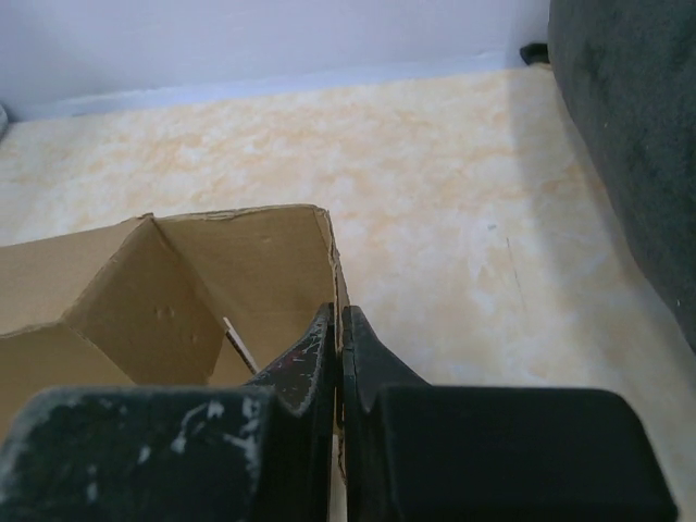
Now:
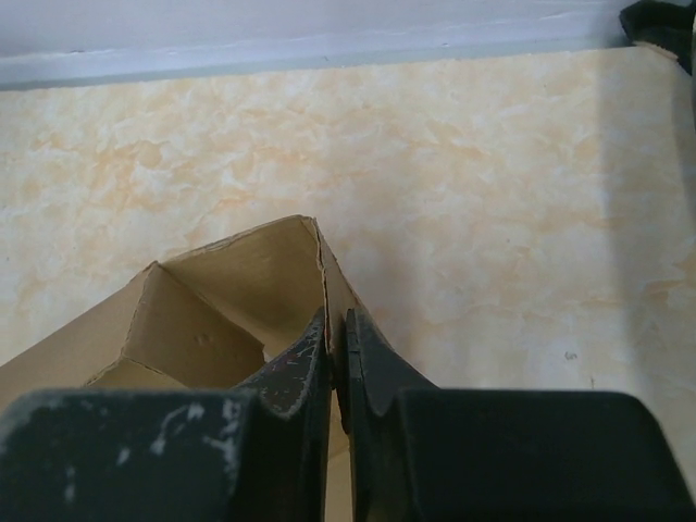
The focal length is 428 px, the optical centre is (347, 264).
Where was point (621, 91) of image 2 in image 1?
[523, 88]
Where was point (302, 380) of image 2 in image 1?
on the gripper
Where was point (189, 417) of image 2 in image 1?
on the gripper
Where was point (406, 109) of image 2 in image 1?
[380, 105]
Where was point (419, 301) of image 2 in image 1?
[383, 205]
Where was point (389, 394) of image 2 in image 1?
on the gripper
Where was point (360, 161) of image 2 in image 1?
[346, 133]
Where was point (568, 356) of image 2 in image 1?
[490, 227]
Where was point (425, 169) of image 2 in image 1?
[392, 134]
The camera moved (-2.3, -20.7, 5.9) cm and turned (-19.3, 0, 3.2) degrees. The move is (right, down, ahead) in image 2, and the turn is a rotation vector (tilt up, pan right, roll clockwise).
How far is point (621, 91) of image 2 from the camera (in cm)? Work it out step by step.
Same point in image 1: (523, 88)
Lens distortion: small
With the camera's turn undone = (523, 88) rotated by (19.3, 0, -3.2) degrees = (549, -130)
Shift in y = -130 − 91 = -221 px
Pixels from centre = -130 − 264 = -394 px
Depth = (focal length × move down − pixels from centre × move ahead) / shift = (428 × (-20.7) − (-394) × 5.9) / (-221) = (-8859.6 − (-2324.6)) / (-221) = -6535 / (-221) = 29.6 cm
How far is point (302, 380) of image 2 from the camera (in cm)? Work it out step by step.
Same point in image 1: it moves with the camera, so can't triangulate
Estimated depth ≈ 8.4 cm
